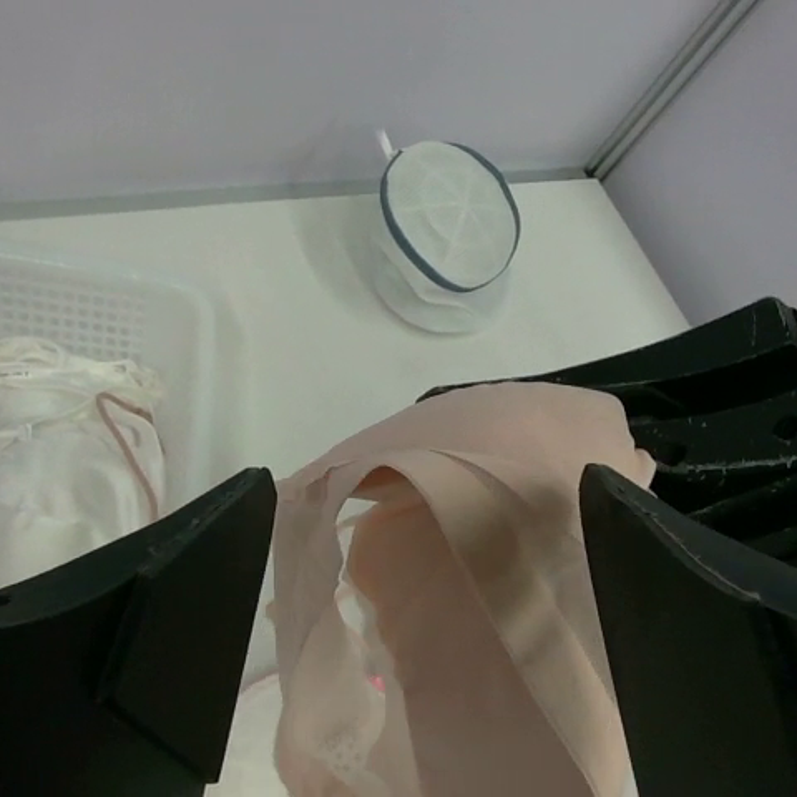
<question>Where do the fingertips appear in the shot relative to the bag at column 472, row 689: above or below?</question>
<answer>above</answer>
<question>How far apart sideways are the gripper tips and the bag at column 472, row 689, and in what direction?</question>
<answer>0.012 m right</answer>
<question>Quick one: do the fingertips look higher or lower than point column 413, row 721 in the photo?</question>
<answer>higher</answer>
